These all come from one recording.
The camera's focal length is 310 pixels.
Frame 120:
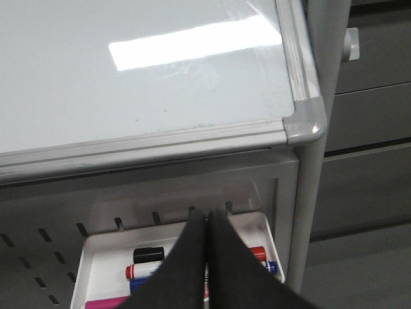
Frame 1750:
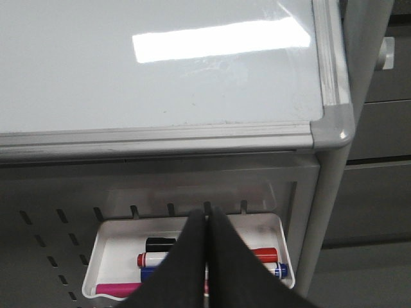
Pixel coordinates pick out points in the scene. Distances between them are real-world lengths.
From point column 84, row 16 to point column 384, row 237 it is 116.5 centimeters.
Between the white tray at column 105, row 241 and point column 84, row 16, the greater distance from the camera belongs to the white tray at column 105, row 241.
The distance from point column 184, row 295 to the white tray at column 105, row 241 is 31.0 centimeters.
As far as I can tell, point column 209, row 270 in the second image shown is 9.5 centimeters from the camera.
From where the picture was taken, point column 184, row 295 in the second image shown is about 6.4 centimeters away.
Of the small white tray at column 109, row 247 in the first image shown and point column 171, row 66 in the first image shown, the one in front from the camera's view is point column 171, row 66 in the first image shown.
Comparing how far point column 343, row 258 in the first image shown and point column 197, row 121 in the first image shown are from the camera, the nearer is point column 197, row 121 in the first image shown.
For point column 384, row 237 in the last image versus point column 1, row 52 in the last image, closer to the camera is point column 1, row 52 in the last image.
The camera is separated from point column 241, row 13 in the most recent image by 25.4 centimeters.
